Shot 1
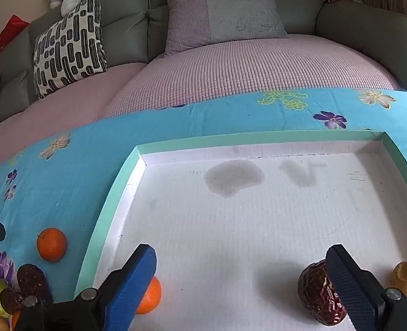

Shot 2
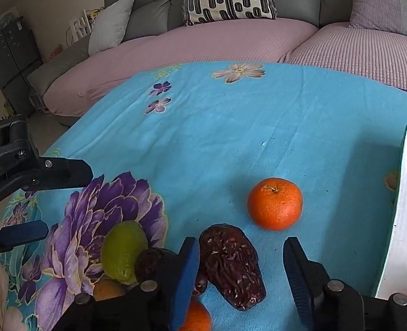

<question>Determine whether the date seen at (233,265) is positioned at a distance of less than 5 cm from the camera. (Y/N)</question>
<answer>N</answer>
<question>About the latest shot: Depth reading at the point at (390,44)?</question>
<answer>34 cm</answer>
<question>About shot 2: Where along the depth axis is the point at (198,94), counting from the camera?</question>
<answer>33 cm</answer>
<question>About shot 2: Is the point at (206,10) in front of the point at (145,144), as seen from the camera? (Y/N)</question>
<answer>N</answer>
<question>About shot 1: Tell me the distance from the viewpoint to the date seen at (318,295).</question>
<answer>11 cm</answer>
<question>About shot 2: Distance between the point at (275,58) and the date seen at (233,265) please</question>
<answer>47 cm</answer>
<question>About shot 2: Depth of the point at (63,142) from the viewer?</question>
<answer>35 cm</answer>
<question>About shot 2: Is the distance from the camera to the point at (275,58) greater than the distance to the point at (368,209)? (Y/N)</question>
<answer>Y</answer>
